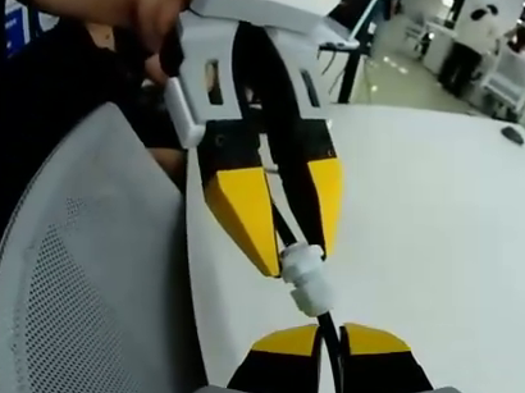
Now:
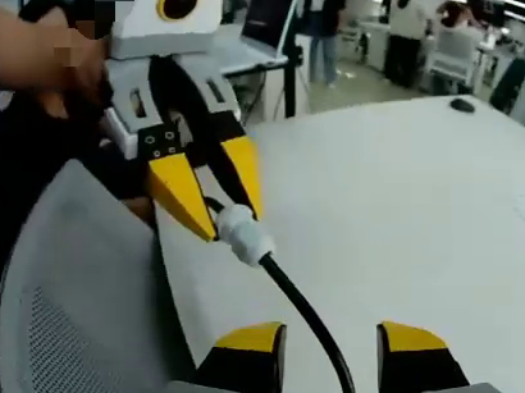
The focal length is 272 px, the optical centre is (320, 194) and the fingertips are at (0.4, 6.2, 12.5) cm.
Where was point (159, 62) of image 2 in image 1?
[248, 31]
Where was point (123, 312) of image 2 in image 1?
[134, 280]
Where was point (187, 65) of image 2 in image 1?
[282, 45]
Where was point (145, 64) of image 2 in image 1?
[231, 30]
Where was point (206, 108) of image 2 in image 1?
[297, 110]
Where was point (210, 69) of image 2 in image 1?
[308, 58]
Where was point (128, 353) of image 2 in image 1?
[133, 323]
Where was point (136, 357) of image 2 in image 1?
[139, 331]
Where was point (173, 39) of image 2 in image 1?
[276, 9]
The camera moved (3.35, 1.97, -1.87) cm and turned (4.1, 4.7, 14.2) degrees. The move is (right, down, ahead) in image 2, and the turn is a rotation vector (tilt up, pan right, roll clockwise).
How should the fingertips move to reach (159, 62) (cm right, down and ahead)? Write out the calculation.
In image 1: (248, 31)
Lens distortion: too large to triangulate
Depth ≈ 14.9 cm
Right of the camera ≈ -11.3 cm
Down from the camera ≈ -9.3 cm
Offset = (right, down, depth) − fingertips = (-11.3, -9.3, 14.9) − (0.4, 6.2, 12.5) = (-11.7, -15.5, 2.4) cm
Between the fingers? no
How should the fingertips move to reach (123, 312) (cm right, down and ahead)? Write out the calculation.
In image 1: (134, 280)
Lens distortion: too large to triangulate
Depth ≈ 21.0 cm
Right of the camera ≈ -20.9 cm
Down from the camera ≈ 12.6 cm
Offset = (right, down, depth) − fingertips = (-20.9, 12.6, 21.0) − (0.4, 6.2, 12.5) = (-21.3, 6.4, 8.5) cm
Between the fingers? no
